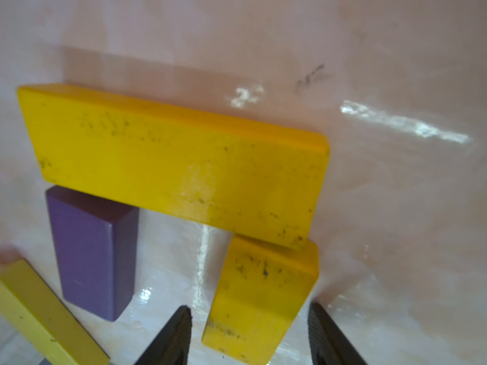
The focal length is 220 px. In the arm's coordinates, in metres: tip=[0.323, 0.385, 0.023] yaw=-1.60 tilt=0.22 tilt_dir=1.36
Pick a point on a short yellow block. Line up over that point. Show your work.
Short yellow block: pixel (261, 295)
Where the gripper would land: (246, 321)
Gap right in the picture ≈ 0.006 m
Gap up in the picture ≈ 0.021 m
Picture right, in the arm's axes = (cos(yaw), sin(yaw)) = (cos(-1.60), sin(-1.60)) = (-0.029, -1.000)
Picture up, in the arm's axes = (-sin(yaw), cos(yaw)) = (1.000, -0.029)
Move = gap right × picture right + gap up × picture up = 0.006 × (-0.029, -1.000) + 0.021 × (1.000, -0.029) = (0.021, -0.007) m
Target = tip + move = (0.323, 0.385) + (0.021, -0.007) = (0.344, 0.378) m
Length of the move = √(0.021² + (-0.007)²) = 0.022 m
Lined up before moving (within 0.02 m)? 0.022 ≥ 0.02, so no
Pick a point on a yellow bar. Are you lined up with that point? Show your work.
Yellow bar: pixel (175, 161)
Where the gripper would land: (246, 321)
Gap right in the picture ≈ -0.020 m
Gap up in the picture ≈ 0.066 m
Picture right, in the arm's axes = (cos(yaw), sin(yaw)) = (cos(-1.60), sin(-1.60)) = (-0.029, -1.000)
Picture up, in the arm's axes = (-sin(yaw), cos(yaw)) = (1.000, -0.029)
Move = gap right × picture right + gap up × picture up = -0.020 × (-0.029, -1.000) + 0.066 × (1.000, -0.029) = (0.067, 0.018) m
Target = tip + move = (0.323, 0.385) + (0.067, 0.018) = (0.390, 0.403) m
Length of the move = √(0.067² + 0.018²) = 0.069 m
Lined up (within 0.02 m)? 0.069 ≥ 0.02, so no
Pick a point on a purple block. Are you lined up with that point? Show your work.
Purple block: pixel (89, 251)
Where the gripper would land: (246, 321)
Gap right in the picture ≈ -0.064 m
Gap up in the picture ≈ 0.029 m
Picture right, in the arm's axes = (cos(yaw), sin(yaw)) = (cos(-1.60), sin(-1.60)) = (-0.029, -1.000)
Picture up, in the arm's axes = (-sin(yaw), cos(yaw)) = (1.000, -0.029)
Move = gap right × picture right + gap up × picture up = -0.064 × (-0.029, -1.000) + 0.029 × (1.000, -0.029) = (0.031, 0.063) m
Target = tip + move = (0.323, 0.385) + (0.031, 0.063) = (0.354, 0.448) m
Length of the move = √(0.031² + 0.063²) = 0.070 m
Lined up (within 0.02 m)? 0.070 ≥ 0.02, so no
